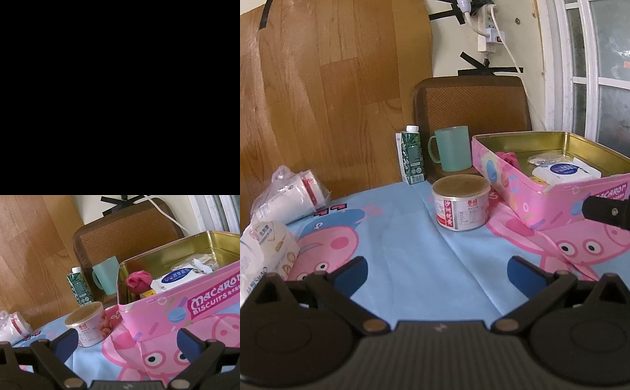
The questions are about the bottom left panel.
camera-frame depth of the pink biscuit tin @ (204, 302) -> 25.1 cm
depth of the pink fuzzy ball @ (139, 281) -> 41.4 cm
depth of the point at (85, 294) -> 55.0 cm
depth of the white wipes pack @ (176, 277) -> 31.1 cm
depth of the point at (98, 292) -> 58.5 cm
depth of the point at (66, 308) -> 61.5 cm
